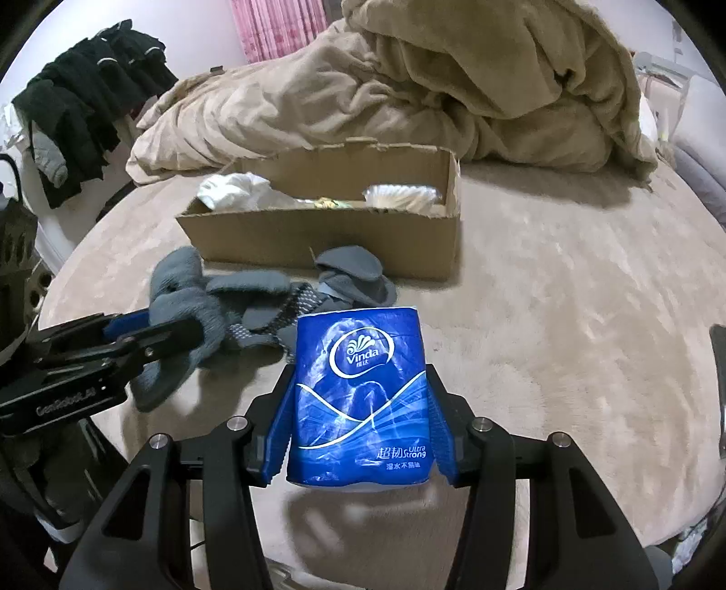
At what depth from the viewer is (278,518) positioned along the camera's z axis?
125 millimetres

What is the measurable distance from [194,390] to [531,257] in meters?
0.309

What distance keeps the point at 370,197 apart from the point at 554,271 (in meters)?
0.185

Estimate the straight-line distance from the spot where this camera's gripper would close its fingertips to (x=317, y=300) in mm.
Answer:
78

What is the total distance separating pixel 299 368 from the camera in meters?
0.107

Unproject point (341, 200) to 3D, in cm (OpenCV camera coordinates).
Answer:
(-1.9, -11.2, 30.7)

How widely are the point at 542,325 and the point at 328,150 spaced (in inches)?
10.29

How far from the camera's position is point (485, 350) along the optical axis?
0.172 metres

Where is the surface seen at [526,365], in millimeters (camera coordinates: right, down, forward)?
(111, 45, 159)

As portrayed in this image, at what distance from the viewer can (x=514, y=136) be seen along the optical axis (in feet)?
1.018

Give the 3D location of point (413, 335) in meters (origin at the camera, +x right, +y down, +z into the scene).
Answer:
(0.022, 0.015, 0.110)

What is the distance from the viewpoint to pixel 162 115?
1.649 feet

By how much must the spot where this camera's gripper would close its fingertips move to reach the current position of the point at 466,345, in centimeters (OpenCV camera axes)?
(7.1, -0.5, 4.8)

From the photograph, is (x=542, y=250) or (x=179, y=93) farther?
(x=179, y=93)

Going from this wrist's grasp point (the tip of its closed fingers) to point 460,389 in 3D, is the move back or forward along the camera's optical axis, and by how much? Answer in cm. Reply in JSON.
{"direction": "forward", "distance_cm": 2.9}

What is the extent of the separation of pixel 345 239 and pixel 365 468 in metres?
0.156

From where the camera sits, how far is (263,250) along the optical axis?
0.235 meters

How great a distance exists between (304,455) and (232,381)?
12.4cm

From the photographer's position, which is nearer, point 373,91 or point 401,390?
point 401,390

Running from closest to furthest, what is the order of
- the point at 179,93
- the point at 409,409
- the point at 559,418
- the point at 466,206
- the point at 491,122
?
the point at 409,409 < the point at 559,418 < the point at 466,206 < the point at 491,122 < the point at 179,93

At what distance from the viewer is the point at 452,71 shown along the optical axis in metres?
0.262

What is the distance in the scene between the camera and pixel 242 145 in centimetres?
41.1

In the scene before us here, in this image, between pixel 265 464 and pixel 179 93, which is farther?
pixel 179 93

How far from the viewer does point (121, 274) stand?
29.7 cm

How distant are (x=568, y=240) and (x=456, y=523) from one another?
27.6 cm

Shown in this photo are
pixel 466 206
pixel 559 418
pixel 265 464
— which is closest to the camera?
pixel 265 464

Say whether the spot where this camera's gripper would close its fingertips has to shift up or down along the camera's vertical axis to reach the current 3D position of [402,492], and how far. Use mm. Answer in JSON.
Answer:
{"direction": "down", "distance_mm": 72}
